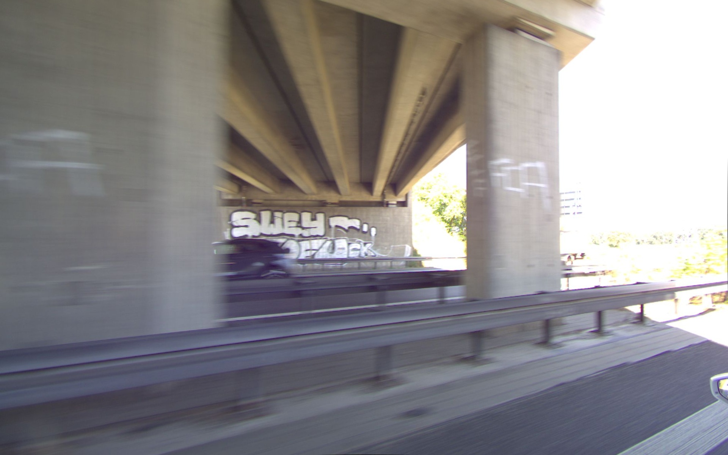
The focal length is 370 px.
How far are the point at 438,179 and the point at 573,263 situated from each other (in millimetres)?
39915

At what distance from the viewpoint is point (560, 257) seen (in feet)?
20.4

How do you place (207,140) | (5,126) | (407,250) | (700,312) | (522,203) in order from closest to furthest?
1. (5,126)
2. (207,140)
3. (522,203)
4. (700,312)
5. (407,250)

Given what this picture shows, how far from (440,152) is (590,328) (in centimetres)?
1231

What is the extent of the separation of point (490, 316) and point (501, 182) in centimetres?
226

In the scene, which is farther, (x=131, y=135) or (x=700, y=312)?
(x=700, y=312)

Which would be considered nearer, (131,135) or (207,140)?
(131,135)

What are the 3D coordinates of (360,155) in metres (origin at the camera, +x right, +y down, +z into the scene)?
(-0.39, -4.09, 21.30)

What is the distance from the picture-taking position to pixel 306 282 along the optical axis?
575 centimetres

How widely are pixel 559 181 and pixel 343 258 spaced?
29.7 feet

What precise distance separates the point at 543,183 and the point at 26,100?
6.35 meters

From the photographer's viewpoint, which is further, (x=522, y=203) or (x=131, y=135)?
(x=522, y=203)

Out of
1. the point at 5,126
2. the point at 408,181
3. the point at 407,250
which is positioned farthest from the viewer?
the point at 407,250

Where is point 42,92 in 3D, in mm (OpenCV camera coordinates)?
(-2506, -1022, 2885)

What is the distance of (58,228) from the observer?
290 cm

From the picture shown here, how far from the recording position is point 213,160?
392cm

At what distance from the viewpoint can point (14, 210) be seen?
9.07ft

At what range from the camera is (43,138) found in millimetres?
2869

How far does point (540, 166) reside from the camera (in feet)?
19.8

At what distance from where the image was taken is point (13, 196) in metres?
2.76

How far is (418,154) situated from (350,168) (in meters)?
5.88

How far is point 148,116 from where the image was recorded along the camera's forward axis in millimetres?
3210

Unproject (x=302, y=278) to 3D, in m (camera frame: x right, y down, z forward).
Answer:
(-1.04, 0.75, 6.05)
